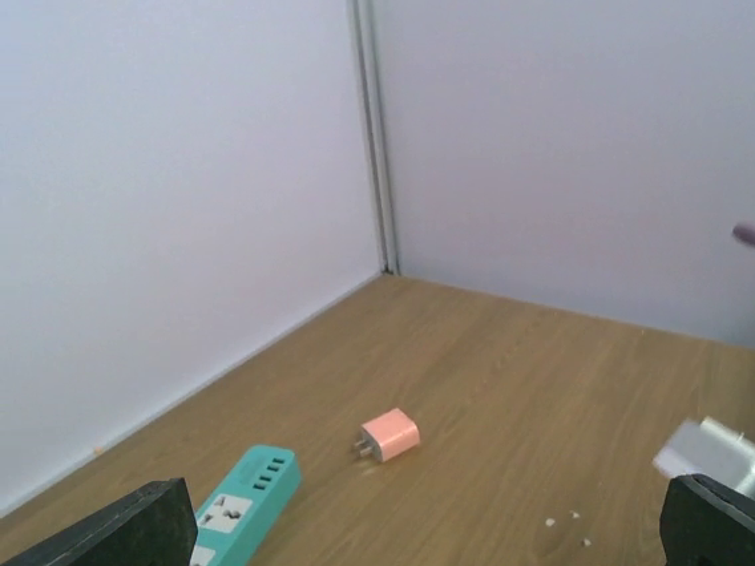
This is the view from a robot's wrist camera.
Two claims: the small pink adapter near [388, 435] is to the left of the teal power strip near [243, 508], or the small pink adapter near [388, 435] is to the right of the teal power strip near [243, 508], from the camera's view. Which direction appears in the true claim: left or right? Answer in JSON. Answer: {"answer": "right"}
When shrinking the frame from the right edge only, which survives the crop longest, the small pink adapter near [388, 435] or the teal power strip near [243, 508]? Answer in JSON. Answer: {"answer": "the teal power strip"}
